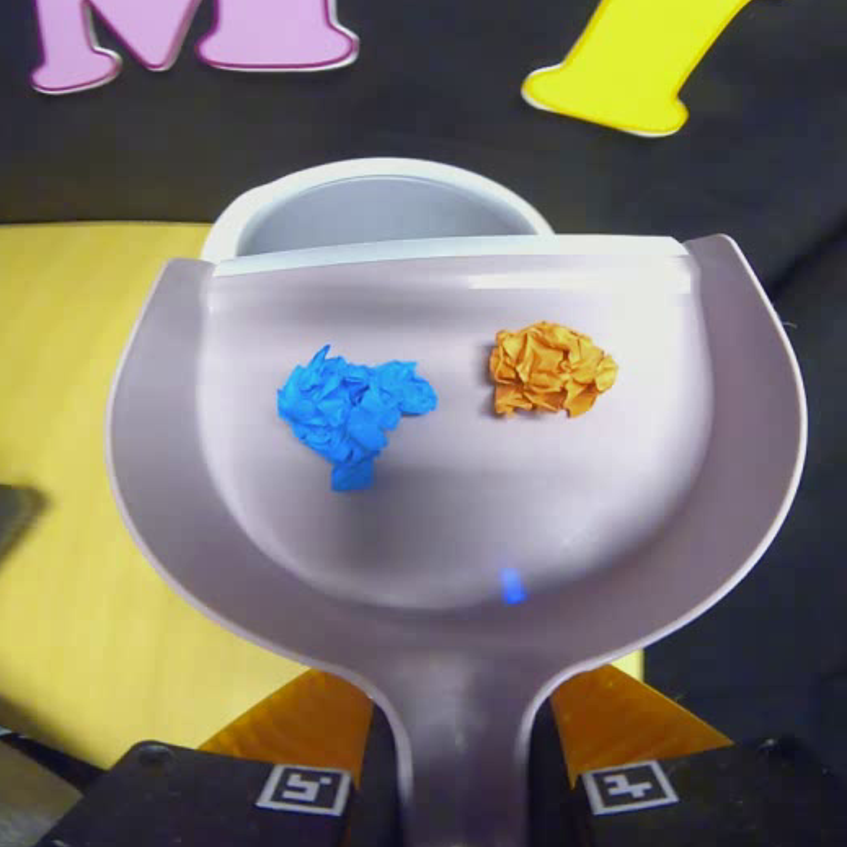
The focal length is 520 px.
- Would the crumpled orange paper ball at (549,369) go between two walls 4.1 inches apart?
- Yep
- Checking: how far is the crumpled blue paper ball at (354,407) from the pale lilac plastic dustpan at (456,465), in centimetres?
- 4.0 centimetres
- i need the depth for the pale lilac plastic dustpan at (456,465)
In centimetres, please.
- 16.8 centimetres
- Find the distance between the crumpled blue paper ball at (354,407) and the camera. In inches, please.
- 6.7 inches
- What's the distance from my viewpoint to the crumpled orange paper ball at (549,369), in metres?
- 0.166 metres
